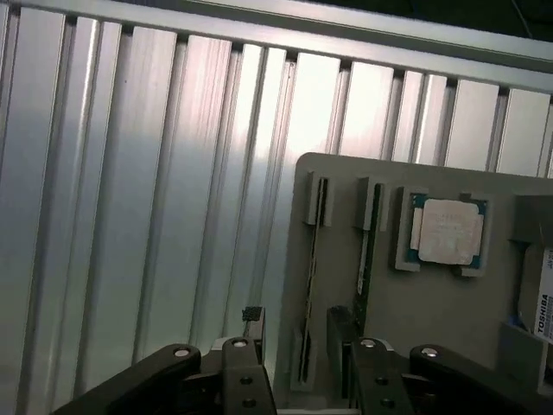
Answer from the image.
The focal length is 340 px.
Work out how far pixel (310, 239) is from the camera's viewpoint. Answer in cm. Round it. Around 24 centimetres
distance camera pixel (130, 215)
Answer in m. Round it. Around 0.25 metres
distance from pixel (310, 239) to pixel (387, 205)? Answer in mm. Around 57 millimetres
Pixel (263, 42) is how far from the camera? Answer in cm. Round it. Around 25 centimetres
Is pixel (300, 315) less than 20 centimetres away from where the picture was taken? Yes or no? No
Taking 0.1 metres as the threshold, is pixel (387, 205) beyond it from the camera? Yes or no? Yes
